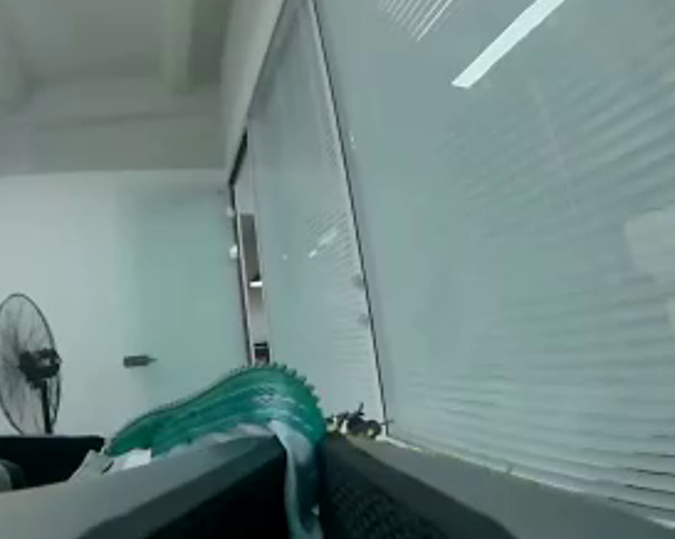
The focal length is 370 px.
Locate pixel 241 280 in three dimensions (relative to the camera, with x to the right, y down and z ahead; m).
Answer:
(-0.716, 0.087, 2.722)

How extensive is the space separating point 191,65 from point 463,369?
3248 millimetres

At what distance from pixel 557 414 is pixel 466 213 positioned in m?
0.335

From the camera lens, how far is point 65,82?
250.9 centimetres

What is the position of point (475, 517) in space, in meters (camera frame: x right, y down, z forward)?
(0.028, 0.049, 0.065)

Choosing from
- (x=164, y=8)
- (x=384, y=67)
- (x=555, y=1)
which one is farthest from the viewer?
(x=164, y=8)

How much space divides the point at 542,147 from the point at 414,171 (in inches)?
11.49

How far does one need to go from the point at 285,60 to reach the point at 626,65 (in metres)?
1.347

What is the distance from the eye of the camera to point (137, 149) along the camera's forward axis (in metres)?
2.638

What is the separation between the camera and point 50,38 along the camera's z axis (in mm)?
2044

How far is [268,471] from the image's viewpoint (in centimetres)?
8.9

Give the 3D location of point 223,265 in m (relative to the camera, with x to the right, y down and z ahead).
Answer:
(-0.843, -0.023, 2.693)

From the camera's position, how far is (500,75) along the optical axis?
494 mm

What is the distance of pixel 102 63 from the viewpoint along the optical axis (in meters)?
2.482

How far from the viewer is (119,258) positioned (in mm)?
2423

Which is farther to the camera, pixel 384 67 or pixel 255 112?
pixel 255 112

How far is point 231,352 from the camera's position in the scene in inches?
101.95

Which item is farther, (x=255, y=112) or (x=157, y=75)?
(x=157, y=75)

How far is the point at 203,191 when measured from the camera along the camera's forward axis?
9.071ft

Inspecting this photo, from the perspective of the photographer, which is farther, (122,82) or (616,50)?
(122,82)

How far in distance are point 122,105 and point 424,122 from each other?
3001 millimetres

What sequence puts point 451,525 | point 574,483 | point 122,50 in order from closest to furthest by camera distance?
point 451,525, point 574,483, point 122,50

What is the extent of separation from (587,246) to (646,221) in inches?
3.20
